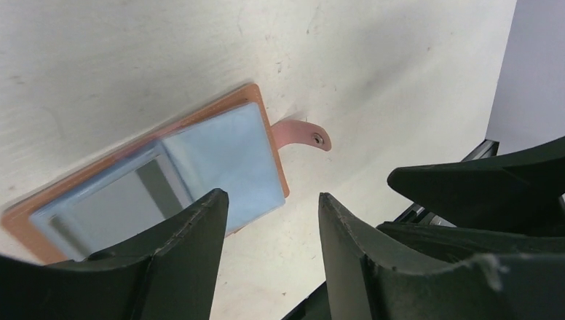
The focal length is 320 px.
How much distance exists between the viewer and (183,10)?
172 millimetres

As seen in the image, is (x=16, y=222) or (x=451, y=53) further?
(x=451, y=53)

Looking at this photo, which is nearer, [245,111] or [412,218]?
[245,111]

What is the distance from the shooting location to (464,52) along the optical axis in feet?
1.298

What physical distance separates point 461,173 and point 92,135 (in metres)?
0.207

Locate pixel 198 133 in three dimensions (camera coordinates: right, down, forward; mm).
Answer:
(-51, -16, 192)

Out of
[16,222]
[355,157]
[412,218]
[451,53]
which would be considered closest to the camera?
[16,222]

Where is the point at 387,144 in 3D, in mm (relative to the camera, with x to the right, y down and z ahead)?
(120, -18, 361)

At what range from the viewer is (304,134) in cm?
23.7

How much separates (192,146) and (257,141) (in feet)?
0.151

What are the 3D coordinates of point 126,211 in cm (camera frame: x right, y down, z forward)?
(-9.4, 3.1, 18.8)

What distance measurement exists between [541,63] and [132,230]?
602 mm

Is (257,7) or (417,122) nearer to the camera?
(257,7)

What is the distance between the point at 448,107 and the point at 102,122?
414 mm

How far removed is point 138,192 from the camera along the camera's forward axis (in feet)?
0.613

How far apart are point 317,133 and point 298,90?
0.041 meters

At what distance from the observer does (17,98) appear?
0.141 meters

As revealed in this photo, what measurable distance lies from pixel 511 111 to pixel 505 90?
0.131 ft

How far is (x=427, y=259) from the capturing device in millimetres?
72

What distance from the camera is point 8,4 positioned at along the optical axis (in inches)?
5.06

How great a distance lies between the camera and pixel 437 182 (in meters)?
0.192

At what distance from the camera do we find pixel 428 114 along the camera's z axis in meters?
0.396

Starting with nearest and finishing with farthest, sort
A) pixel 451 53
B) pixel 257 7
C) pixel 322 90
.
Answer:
1. pixel 257 7
2. pixel 322 90
3. pixel 451 53
